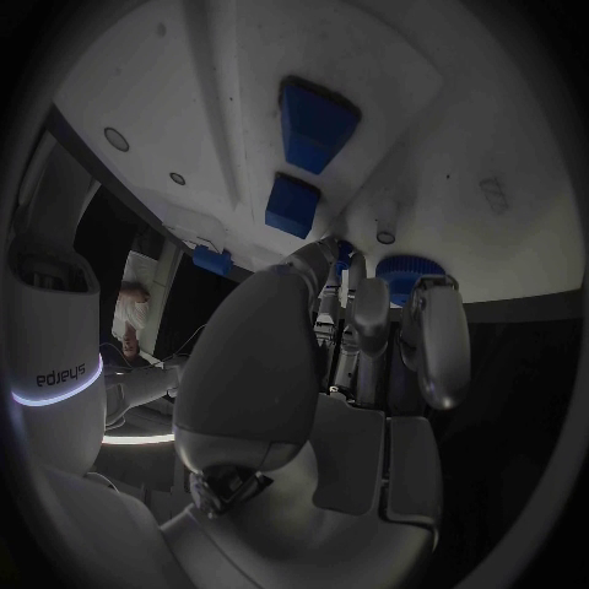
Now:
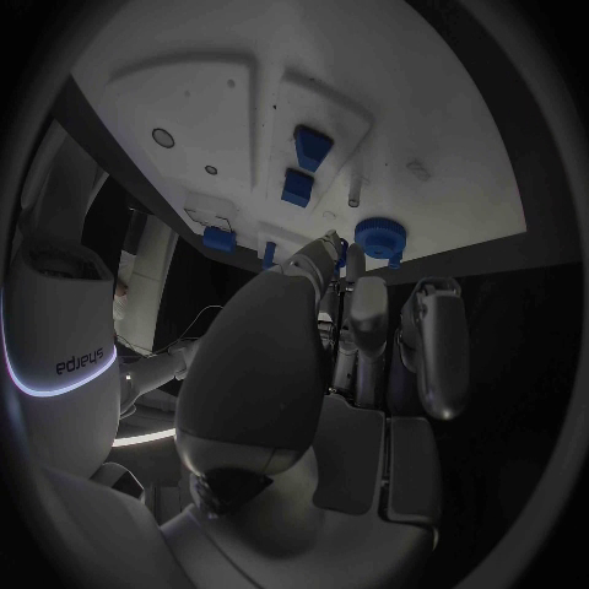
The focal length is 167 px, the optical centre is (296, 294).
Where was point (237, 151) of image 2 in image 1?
[200, 148]
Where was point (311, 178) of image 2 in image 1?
[315, 190]
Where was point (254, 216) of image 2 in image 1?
[246, 238]
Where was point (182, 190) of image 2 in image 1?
[162, 202]
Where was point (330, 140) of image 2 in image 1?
[355, 110]
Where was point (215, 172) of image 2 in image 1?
[183, 182]
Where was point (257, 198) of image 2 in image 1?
[244, 216]
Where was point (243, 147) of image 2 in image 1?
[206, 141]
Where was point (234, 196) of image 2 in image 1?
[217, 213]
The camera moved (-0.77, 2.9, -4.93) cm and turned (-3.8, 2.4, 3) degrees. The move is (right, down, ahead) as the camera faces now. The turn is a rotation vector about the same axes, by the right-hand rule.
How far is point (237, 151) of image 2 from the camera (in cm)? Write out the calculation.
Same point in image 1: (200, 148)
Lens distortion: too large to triangulate
Estimated depth ≈ 10.6 cm
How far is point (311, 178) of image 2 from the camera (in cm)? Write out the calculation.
Same point in image 1: (315, 190)
Lens distortion: too large to triangulate
Estimated depth ≈ 11.7 cm
